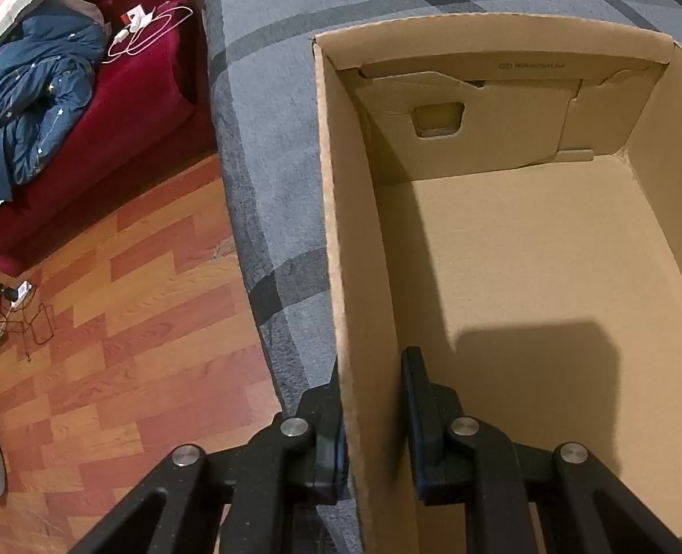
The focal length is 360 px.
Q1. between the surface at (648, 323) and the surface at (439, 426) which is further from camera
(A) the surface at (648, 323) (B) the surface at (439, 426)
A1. (A)

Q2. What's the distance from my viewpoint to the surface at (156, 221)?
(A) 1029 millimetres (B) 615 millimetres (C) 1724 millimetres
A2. (A)

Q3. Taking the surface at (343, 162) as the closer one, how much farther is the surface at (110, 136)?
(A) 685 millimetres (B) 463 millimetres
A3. (A)

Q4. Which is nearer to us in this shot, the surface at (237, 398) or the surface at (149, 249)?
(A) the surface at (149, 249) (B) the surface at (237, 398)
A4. (B)

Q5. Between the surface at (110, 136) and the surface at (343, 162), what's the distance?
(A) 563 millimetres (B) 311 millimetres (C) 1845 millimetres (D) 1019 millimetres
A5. (D)

